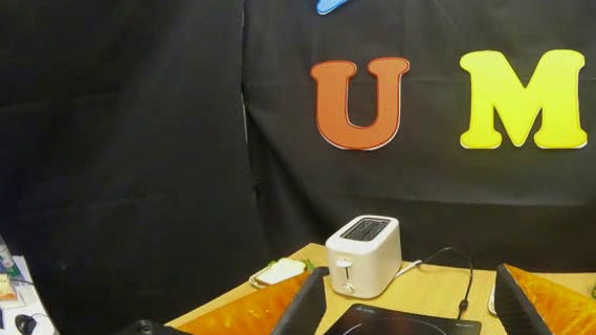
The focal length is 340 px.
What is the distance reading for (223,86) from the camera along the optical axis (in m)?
1.087

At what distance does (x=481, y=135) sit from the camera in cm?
75.7

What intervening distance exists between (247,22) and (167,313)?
1.175m

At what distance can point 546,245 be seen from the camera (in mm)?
689

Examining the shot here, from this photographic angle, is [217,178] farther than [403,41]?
Yes

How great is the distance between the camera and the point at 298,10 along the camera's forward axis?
1020 millimetres

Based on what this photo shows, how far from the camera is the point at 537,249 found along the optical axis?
70.4cm

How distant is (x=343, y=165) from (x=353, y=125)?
0.467 ft

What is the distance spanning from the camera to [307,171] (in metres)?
1.071

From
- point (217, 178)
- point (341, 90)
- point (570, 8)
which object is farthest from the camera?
point (217, 178)

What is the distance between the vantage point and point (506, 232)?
2.458ft

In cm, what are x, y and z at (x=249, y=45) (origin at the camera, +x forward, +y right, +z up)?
(114.8, -20.1, 48.4)

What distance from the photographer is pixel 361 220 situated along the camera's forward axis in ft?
2.674

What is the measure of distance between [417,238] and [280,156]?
0.525 m

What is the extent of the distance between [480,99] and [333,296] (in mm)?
667

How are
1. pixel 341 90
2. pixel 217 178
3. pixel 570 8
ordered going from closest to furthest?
pixel 570 8
pixel 341 90
pixel 217 178

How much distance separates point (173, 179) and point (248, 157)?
0.935 feet

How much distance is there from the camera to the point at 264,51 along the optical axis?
1112 millimetres

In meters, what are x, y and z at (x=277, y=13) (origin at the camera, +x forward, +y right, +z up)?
(1.068, -0.110, 0.596)

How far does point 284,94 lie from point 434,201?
0.604 metres

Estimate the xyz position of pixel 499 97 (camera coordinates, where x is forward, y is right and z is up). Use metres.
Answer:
(0.713, 0.498, 0.197)

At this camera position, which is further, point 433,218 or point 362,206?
point 362,206
